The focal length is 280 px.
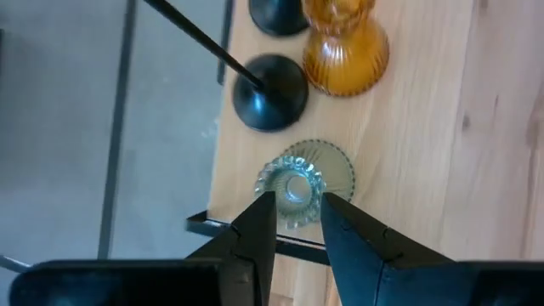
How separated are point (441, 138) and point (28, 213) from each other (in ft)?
7.453

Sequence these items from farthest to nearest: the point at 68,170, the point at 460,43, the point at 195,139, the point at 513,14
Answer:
1. the point at 68,170
2. the point at 195,139
3. the point at 513,14
4. the point at 460,43

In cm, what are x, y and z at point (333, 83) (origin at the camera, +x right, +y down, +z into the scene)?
(4.6, -5.6, 21.3)

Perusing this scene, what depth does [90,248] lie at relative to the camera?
1569 mm

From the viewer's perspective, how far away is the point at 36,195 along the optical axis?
1.686m

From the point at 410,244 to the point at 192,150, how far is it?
138.4 cm

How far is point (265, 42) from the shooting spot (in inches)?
9.60

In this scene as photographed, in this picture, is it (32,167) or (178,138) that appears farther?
(32,167)

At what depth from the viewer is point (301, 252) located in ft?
0.680

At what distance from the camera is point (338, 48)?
182 mm

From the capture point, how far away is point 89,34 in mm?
1577

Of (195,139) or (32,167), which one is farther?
(32,167)

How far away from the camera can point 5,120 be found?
1.756 metres

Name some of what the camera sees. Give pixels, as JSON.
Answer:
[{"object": "pale green holder", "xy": [297, 180]}]

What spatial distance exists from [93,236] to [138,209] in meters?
0.364

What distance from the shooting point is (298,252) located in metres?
0.208

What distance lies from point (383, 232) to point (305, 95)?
172mm

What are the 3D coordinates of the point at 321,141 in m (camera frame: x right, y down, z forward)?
(0.040, -0.012, 0.231)
